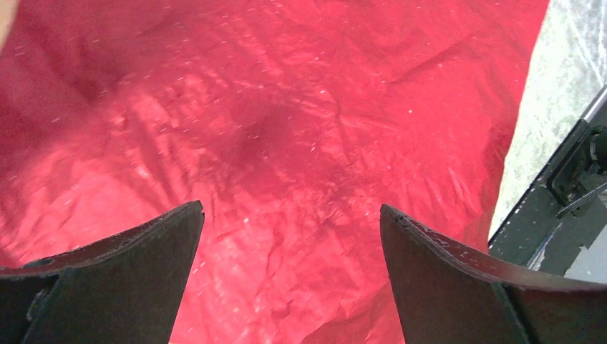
The spot at (216,91) appears at a camera distance of 32 cm.
Between the spot at (394,200) and the spot at (446,266), the one closer to the camera is the spot at (446,266).
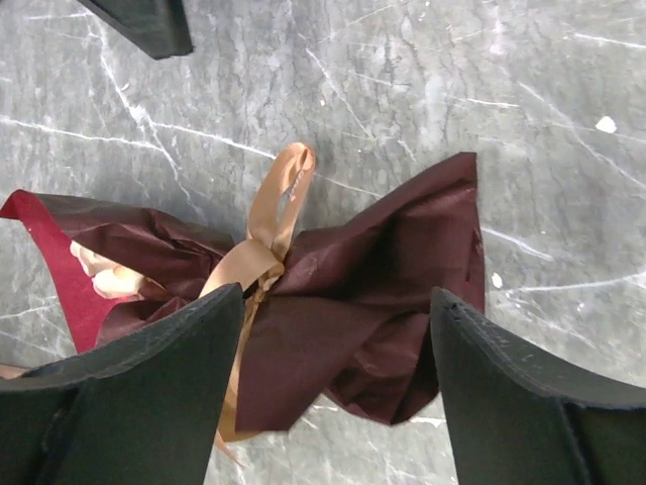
The spot at (321,125) appears at a camera distance of 31 cm.
Between the spot at (405,112) and the spot at (385,219), the one closer to the camera is the spot at (385,219).
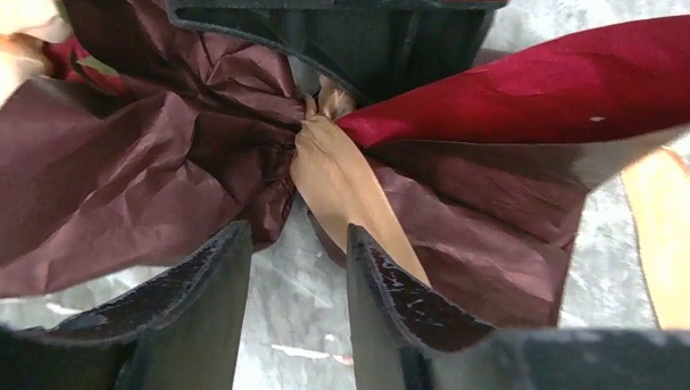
The spot at (464,143) appears at a camera distance of 17 cm.
Between the spot at (287,318) and the spot at (349,25), the one closer to the camera is the spot at (349,25).
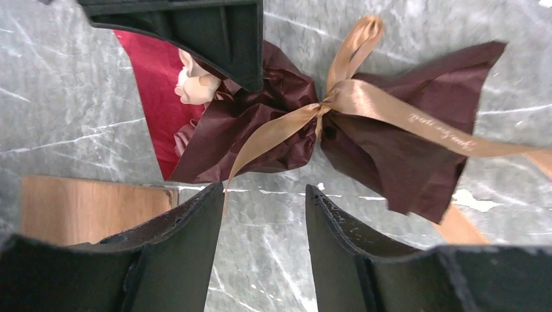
The spot at (64,166) appears at a camera distance of 36 cm.
Between the spot at (213,161) and the spot at (265,214), the one closer to the camera is the spot at (213,161).
